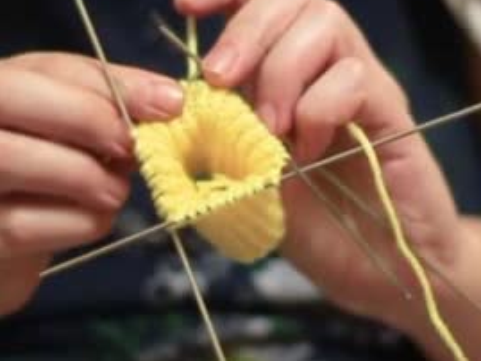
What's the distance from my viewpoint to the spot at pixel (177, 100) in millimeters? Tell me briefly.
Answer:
756 mm, roughly.
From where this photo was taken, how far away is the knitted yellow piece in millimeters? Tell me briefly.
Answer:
779 mm from the camera.
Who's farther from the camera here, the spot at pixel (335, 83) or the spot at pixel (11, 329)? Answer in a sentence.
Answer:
The spot at pixel (11, 329) is deeper.
